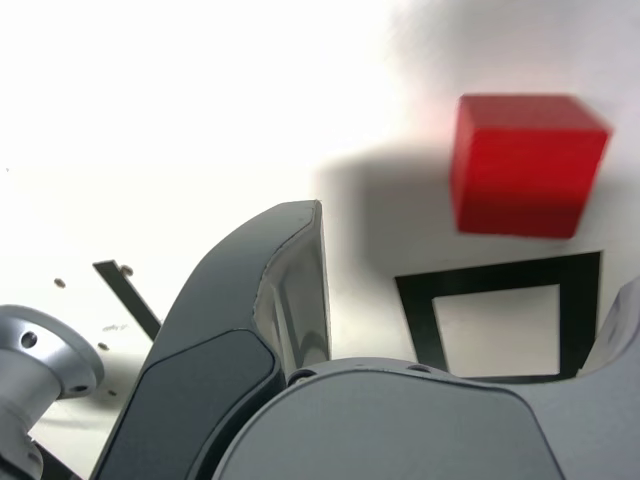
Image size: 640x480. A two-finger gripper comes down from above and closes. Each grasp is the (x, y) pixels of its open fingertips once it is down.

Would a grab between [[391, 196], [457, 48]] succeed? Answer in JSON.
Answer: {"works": false, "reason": "slips"}

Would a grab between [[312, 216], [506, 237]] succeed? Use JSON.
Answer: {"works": false, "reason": "slips"}

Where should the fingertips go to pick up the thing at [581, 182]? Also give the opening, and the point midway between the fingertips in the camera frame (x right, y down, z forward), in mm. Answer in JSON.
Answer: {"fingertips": [[396, 140], [634, 161]], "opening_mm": 88, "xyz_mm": [75, -35, 151]}

